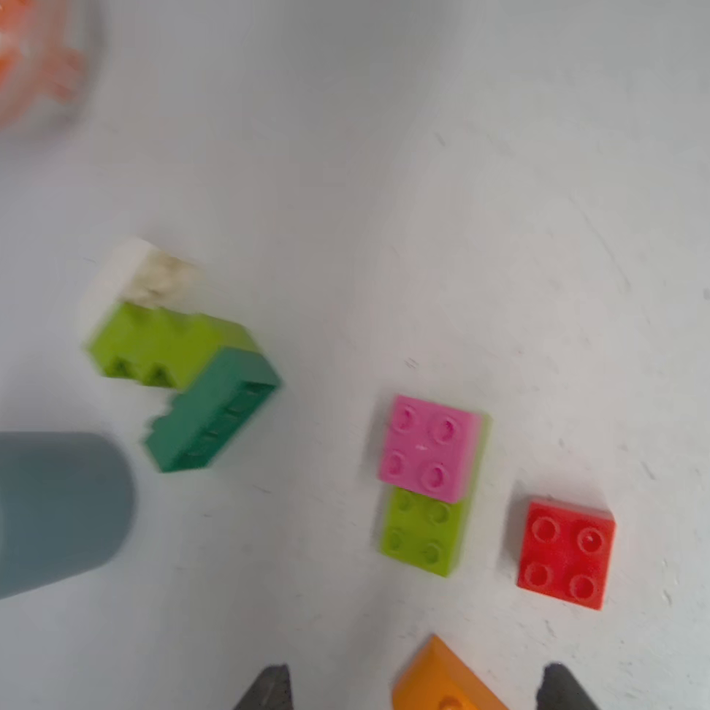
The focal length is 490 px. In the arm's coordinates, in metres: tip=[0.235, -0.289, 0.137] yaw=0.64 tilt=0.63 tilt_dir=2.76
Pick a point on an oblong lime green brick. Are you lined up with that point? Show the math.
Oblong lime green brick: at (423, 540)
Where the gripper would land if lowered vertically: (490, 546)
Gap right in the image ≈ -0.023 m
Gap up in the image ≈ 0.004 m
Image right, in the arm's axes = (cos(yaw), sin(yaw)) = (cos(0.64), sin(0.64)) = (0.802, 0.597)
Image up, in the arm's axes = (-sin(yaw), cos(yaw)) = (-0.597, 0.802)
Move = gap right × image right + gap up × image up = -0.023 × (0.802, 0.597) + 0.004 × (-0.597, 0.802) = (-0.021, -0.011) m
New position = tip + move = (0.235, -0.289) + (-0.021, -0.011) = (0.214, -0.300) m
Length of the move = √((-0.021)² + (-0.011)²) = 0.024 m
Lined up (within 0.02 m)? 0.024 ≥ 0.02, so no
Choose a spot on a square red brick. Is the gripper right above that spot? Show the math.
Square red brick: at (565, 553)
Where the gripper would land if lowered vertically: (490, 546)
Gap right in the image ≈ 0.029 m
Gap up in the image ≈ 0.004 m
Image right, in the arm's axes = (cos(yaw), sin(yaw)) = (cos(0.64), sin(0.64)) = (0.802, 0.597)
Image up, in the arm's axes = (-sin(yaw), cos(yaw)) = (-0.597, 0.802)
Move = gap right × image right + gap up × image up = 0.029 × (0.802, 0.597) + 0.004 × (-0.597, 0.802) = (0.021, 0.021) m
New position = tip + move = (0.235, -0.289) + (0.021, 0.021) = (0.256, -0.268) m
Length of the move = √(0.021² + 0.021²) = 0.030 m
Lined up (within 0.02 m)? 0.030 ≥ 0.02, so no
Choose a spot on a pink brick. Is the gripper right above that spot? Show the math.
Pink brick: at (429, 446)
Where the gripper would land if lowered vertically: (490, 546)
Gap right in the image ≈ -0.017 m
Gap up in the image ≈ 0.039 m
Image right, in the arm's axes = (cos(yaw), sin(yaw)) = (cos(0.64), sin(0.64)) = (0.802, 0.597)
Image up, in the arm's axes = (-sin(yaw), cos(yaw)) = (-0.597, 0.802)
Move = gap right × image right + gap up × image up = -0.017 × (0.802, 0.597) + 0.039 × (-0.597, 0.802) = (-0.037, 0.021) m
New position = tip + move = (0.235, -0.289) + (-0.037, 0.021) = (0.198, -0.268) m
Length of the move = √((-0.037)² + 0.021²) = 0.043 m
Lined up (within 0.02 m)? 0.043 ≥ 0.02, so no
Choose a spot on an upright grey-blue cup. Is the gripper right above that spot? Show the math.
Upright grey-blue cup: at (8, 518)
Where the gripper would land if lowered vertically: (490, 546)
Gap right in the image ≈ -0.202 m
Gap up in the image ≈ 0.010 m
Image right, in the arm's axes = (cos(yaw), sin(yaw)) = (cos(0.64), sin(0.64)) = (0.802, 0.597)
Image up, in the arm's axes = (-sin(yaw), cos(yaw)) = (-0.597, 0.802)
Move = gap right × image right + gap up × image up = -0.202 × (0.802, 0.597) + 0.010 × (-0.597, 0.802) = (-0.168, -0.113) m
New position = tip + move = (0.235, -0.289) + (-0.168, -0.113) = (0.067, -0.402) m
Length of the move = √((-0.168)² + (-0.113)²) = 0.202 m
Lined up (within 0.02 m)? 0.202 ≥ 0.02, so no
